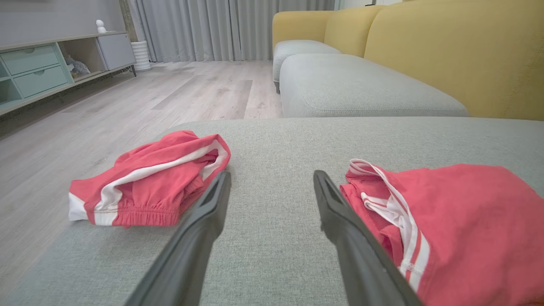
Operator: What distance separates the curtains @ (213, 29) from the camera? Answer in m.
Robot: 3.208 meters
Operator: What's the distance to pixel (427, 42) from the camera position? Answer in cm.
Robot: 88.5 centimeters
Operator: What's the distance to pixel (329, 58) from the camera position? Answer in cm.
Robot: 126.0 centimeters
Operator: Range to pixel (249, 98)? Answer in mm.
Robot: 1758 millimeters
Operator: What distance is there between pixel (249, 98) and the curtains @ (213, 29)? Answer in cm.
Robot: 223.7 centimeters
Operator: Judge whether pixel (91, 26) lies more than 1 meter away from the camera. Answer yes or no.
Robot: yes
